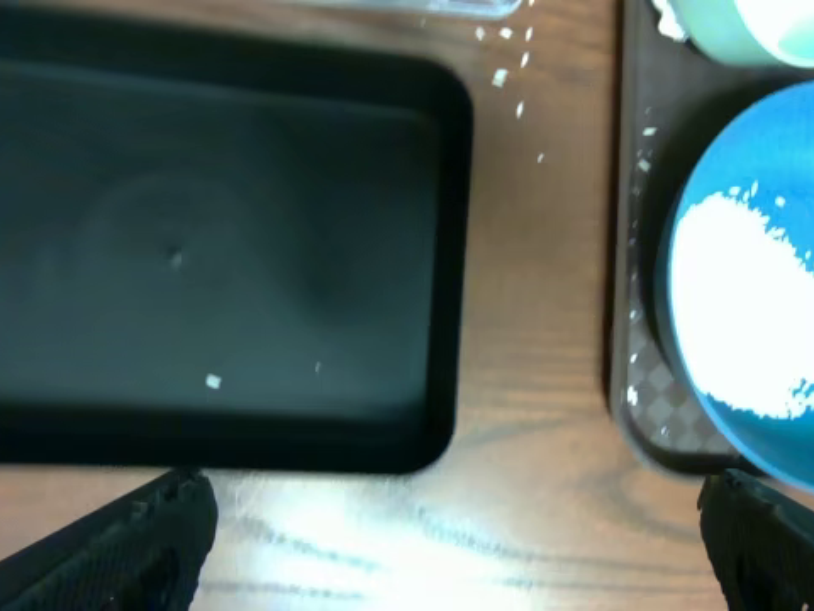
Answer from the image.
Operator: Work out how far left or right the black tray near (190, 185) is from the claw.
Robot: 12.6 cm to the left
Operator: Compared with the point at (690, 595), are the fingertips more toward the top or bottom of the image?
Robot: top
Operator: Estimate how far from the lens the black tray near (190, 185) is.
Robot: approx. 25.9 cm
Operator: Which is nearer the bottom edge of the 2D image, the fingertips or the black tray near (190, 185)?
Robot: the fingertips
